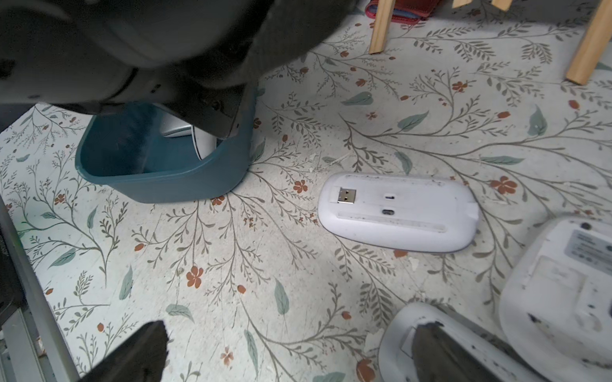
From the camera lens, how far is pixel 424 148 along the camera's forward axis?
0.243 metres

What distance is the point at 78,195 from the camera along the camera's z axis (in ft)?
1.044

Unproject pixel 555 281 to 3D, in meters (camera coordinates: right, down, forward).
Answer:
(0.137, 0.046, 0.154)

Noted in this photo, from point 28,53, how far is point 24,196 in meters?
0.424

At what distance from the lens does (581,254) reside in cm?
15.9

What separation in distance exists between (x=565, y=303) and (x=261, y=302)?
184mm

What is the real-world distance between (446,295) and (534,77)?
8.24 inches

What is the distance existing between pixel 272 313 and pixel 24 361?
0.784ft

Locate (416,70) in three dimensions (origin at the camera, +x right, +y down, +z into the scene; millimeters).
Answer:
(118, -122, 289)

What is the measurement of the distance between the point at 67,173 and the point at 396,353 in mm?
436

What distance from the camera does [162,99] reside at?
5.14 inches

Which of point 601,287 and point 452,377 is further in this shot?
point 601,287

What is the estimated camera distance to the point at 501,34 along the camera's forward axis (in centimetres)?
28.4

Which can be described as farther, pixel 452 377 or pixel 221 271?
pixel 221 271

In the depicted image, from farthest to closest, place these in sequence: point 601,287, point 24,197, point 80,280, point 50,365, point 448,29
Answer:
point 24,197, point 448,29, point 80,280, point 50,365, point 601,287

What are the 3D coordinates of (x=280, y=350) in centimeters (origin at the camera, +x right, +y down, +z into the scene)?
(-1.9, 10.7, 19.1)

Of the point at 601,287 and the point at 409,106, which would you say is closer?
the point at 601,287

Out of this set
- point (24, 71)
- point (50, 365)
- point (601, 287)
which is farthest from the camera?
point (50, 365)

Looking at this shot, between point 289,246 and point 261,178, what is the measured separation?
0.075 m

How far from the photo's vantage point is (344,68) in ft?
1.041

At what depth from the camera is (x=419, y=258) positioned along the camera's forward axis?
201 millimetres

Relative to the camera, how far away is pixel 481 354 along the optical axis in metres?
0.149

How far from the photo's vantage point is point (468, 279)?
18.8 centimetres
